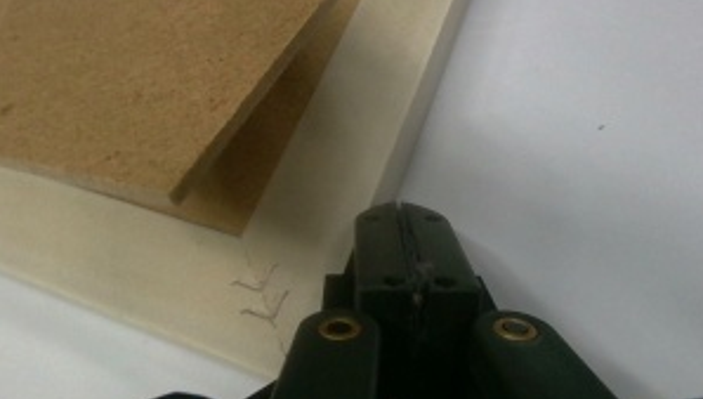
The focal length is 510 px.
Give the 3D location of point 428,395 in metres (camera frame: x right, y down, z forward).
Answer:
(0.012, 0.030, 0.078)

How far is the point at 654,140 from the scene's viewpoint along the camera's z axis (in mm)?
123

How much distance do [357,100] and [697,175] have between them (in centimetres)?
8.0

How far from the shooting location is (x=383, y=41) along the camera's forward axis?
138 mm

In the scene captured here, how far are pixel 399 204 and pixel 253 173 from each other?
3.7 centimetres

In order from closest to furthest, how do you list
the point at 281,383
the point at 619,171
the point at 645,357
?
1. the point at 281,383
2. the point at 645,357
3. the point at 619,171

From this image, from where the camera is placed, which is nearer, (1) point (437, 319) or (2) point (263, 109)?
(1) point (437, 319)

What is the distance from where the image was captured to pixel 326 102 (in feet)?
0.426

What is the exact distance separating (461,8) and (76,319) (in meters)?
0.129

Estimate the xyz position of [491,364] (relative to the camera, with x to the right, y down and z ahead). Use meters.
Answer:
(0.018, 0.021, 0.065)

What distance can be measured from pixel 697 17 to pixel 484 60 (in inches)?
2.24

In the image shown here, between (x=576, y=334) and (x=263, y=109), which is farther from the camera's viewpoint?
(x=263, y=109)

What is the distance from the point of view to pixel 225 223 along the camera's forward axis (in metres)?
0.112

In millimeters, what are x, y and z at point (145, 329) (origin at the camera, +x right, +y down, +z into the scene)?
(-43, 27, 104)

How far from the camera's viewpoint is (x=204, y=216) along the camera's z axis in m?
0.115

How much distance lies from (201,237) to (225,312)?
0.82 inches

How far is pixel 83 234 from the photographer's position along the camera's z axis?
0.401ft

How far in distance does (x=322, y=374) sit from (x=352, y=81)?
0.087 metres

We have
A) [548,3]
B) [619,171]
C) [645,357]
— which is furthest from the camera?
[548,3]

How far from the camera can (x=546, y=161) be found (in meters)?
0.124

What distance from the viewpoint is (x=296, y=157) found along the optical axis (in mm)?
121

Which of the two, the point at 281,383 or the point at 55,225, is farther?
the point at 55,225

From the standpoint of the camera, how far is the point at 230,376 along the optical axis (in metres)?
0.091
